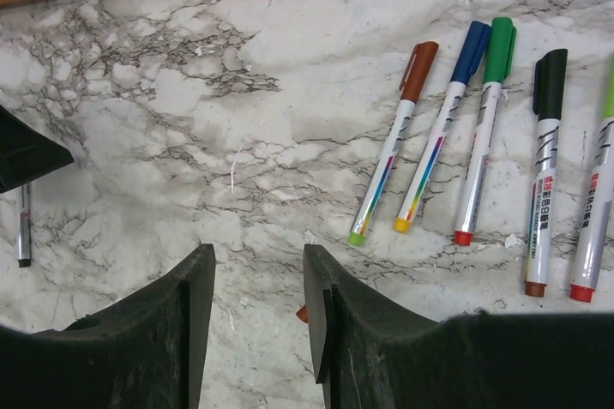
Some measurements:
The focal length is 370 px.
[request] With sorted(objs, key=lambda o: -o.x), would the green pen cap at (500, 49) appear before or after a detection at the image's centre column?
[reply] before
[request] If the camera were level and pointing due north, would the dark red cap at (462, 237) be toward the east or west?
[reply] east
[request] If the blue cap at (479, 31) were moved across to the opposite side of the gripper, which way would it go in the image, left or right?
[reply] left
